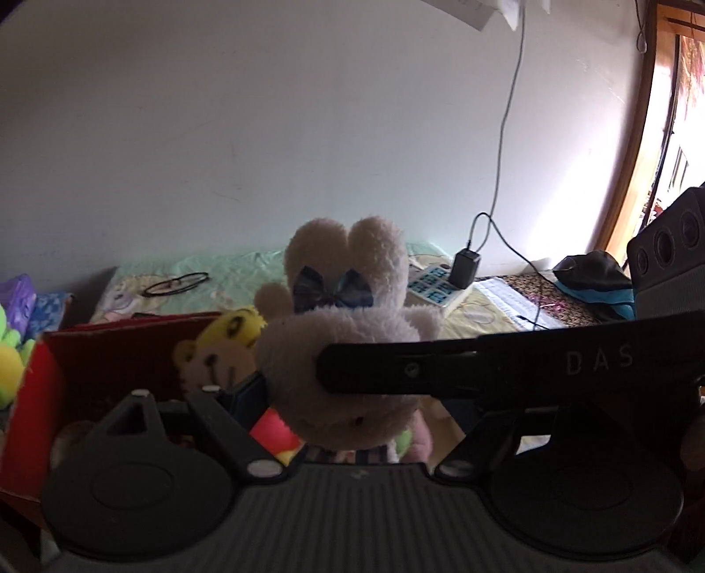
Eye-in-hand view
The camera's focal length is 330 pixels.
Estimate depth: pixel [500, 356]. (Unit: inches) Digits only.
3.0
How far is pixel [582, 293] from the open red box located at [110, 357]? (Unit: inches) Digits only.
48.4
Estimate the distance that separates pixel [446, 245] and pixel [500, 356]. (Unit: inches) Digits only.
32.7
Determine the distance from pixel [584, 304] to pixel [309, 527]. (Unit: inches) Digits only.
47.6
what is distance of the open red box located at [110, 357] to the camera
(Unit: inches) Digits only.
10.1
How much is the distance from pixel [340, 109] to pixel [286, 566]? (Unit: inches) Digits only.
26.5
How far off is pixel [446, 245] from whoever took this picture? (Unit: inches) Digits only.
34.3
